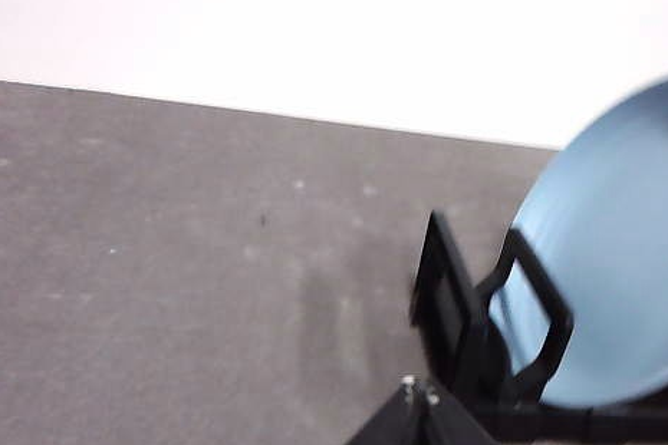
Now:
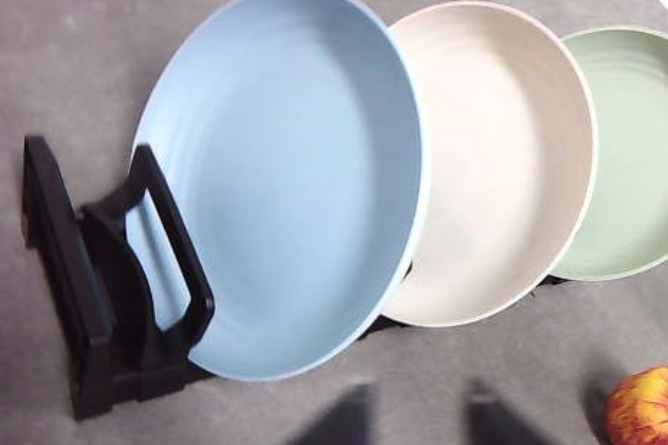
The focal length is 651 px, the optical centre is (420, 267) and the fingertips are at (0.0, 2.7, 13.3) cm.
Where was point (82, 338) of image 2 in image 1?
[460, 330]
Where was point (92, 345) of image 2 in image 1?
[475, 324]
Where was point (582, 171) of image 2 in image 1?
out of view
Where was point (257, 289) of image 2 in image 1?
[609, 343]
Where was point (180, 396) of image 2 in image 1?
out of view
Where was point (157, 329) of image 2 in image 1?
[513, 374]
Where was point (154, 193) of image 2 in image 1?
[522, 260]
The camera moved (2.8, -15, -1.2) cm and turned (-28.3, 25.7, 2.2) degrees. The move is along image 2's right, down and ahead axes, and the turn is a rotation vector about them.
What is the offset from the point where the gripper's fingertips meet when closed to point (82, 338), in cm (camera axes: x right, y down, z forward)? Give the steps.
In image 1: (460, 330)
Lens distortion: small
With the camera's turn undone = (460, 330) rotated by (28.3, -25.7, -2.2) degrees = (134, -17)
Shift in y = -17 - 338 = -355 px
Pixels from centre = -17 - 267 = -284 px
Depth = (focal length * move down - pixels from centre * move ahead) / shift = (651 * (-15) - (-284) * (-1.2)) / (-355) = (-9765 - 340.8) / (-355) = -10105.8 / (-355) = 28.5 cm
Right of the camera = (x - centre x) * depth / focal length = (82 - 420) * 28.5 / 651 = -14.8 cm
Down from the camera = (y - centre y) * depth / focal length = (338 - 267) * 28.5 / 651 = 3.1 cm
From the fingertips = (right, down, depth) - fingertips = (-14.8, 3.1, 28.5) - (0.0, 2.7, 13.3) = (-14.8, 0.4, 15.2) cm
Between the fingers? no
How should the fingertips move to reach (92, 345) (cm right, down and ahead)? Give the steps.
In image 1: (475, 324)
Lens distortion: small
With the camera's turn undone = (475, 324) rotated by (28.3, -25.7, -2.2) degrees = (151, -24)
Shift in y = -24 - 345 = -369 px
Pixels from centre = -24 - 267 = -291 px
Depth = (focal length * move down - pixels from centre * move ahead) / shift = (651 * (-15) - (-291) * (-1.2)) / (-369) = (-9765 - 349.2) / (-369) = -10114.2 / (-369) = 27.4 cm
Right of the camera = (x - centre x) * depth / focal length = (92 - 420) * 27.4 / 651 = -13.8 cm
Down from the camera = (y - centre y) * depth / focal length = (345 - 267) * 27.4 / 651 = 3.3 cm
From the fingertips = (right, down, depth) - fingertips = (-13.8, 3.3, 27.4) - (0.0, 2.7, 13.3) = (-13.8, 0.6, 14.1) cm
Between the fingers? no
